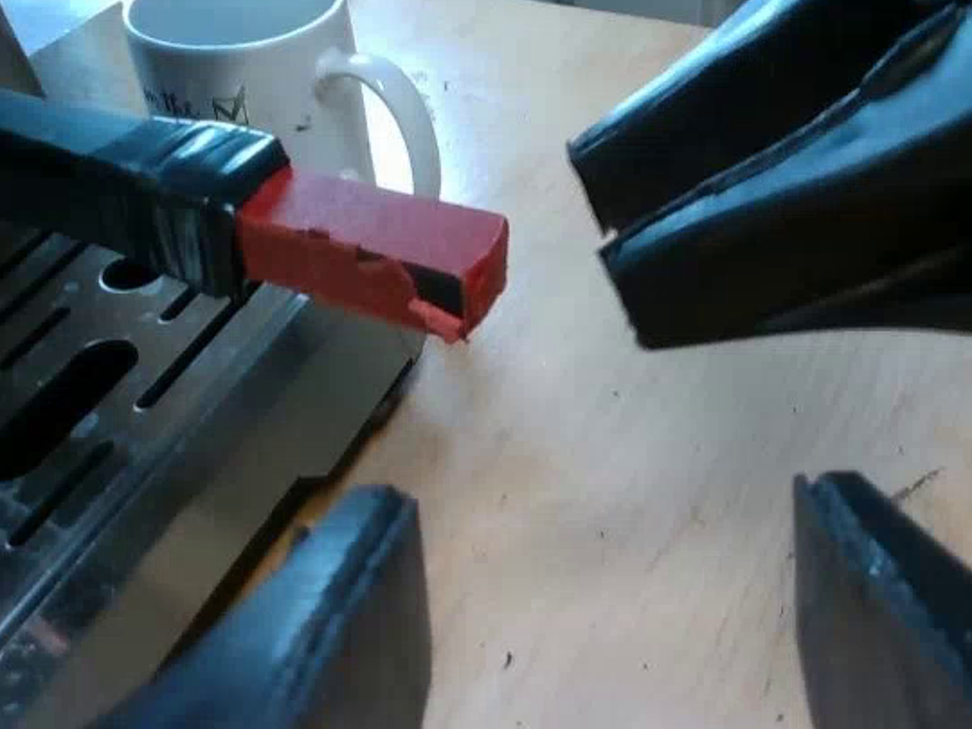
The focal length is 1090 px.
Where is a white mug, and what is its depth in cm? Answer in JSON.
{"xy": [209, 63], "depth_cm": 37.2}
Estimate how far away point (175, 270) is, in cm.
20.9
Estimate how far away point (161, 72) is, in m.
0.381
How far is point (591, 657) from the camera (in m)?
0.297
